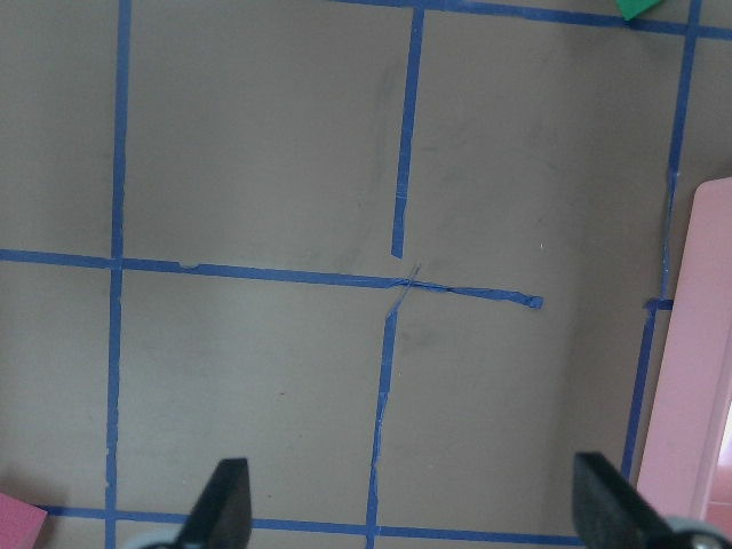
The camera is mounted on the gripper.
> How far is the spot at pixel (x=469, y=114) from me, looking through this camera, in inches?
~17.8 in
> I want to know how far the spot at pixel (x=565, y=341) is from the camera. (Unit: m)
~0.485 m
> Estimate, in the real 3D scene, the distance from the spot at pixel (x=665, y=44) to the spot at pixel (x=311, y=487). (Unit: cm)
~50.2 cm
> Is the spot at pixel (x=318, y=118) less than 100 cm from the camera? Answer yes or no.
Yes
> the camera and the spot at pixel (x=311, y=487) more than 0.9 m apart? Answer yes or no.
No
